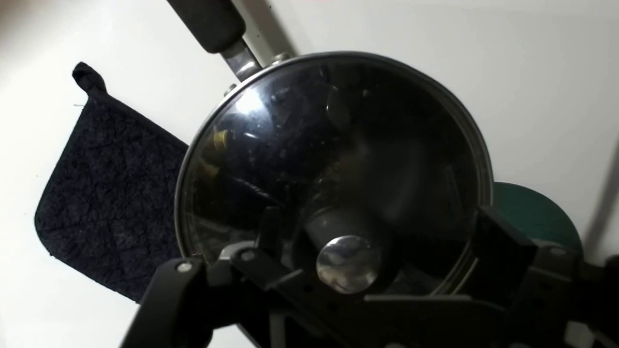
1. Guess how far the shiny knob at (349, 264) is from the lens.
16.2 centimeters
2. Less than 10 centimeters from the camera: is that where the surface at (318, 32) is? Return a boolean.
false
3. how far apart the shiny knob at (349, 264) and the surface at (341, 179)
5.1 centimeters
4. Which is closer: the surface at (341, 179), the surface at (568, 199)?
the surface at (341, 179)
